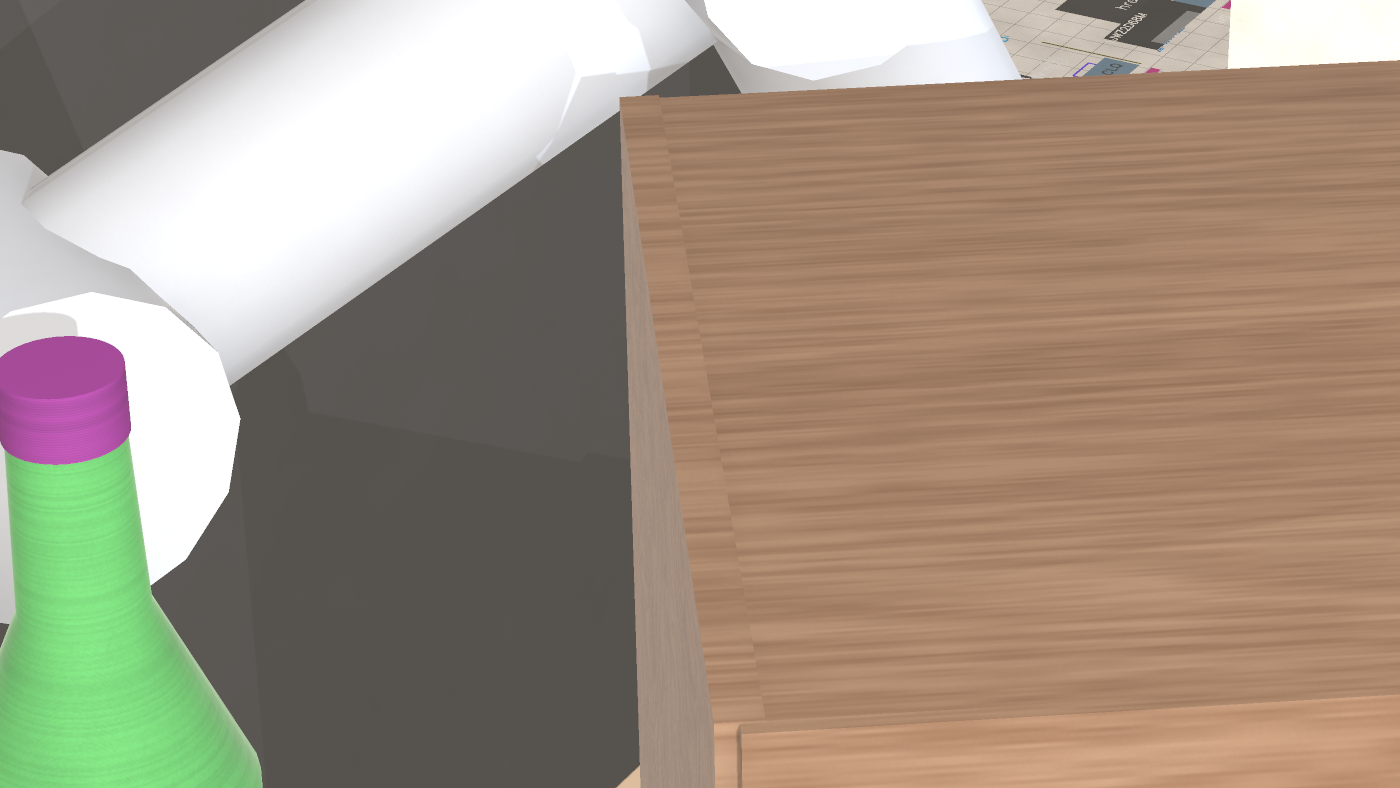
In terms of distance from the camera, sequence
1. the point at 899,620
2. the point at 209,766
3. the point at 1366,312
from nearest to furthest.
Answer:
the point at 899,620
the point at 1366,312
the point at 209,766

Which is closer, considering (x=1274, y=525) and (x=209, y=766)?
(x=1274, y=525)

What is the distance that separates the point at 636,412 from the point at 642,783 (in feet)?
0.429

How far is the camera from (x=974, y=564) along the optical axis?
82.1 cm

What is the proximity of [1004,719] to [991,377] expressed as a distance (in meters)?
0.133

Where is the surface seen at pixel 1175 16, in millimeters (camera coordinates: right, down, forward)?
(417, -331, 3607)

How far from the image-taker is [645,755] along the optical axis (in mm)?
1074

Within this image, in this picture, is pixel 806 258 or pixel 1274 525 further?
pixel 806 258

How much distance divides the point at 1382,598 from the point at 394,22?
352mm

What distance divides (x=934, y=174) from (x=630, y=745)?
0.847 metres

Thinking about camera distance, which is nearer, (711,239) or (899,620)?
(899,620)

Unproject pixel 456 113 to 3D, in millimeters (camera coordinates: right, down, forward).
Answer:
(-62, -72, 1053)

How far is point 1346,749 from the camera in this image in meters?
0.782

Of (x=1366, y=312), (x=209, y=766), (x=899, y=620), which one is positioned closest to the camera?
(x=899, y=620)

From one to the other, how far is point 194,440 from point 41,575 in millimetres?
95

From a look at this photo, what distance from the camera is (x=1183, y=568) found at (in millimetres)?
818

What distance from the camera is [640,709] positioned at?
1.089 m

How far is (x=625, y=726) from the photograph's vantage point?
1784 mm

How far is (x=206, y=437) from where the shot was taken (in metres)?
1.034

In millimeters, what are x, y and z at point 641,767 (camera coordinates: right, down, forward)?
(-16, 100, 1103)

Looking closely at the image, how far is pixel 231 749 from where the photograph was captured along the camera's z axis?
0.982m

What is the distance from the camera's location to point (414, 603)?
1.603 m

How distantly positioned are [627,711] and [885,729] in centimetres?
101.6
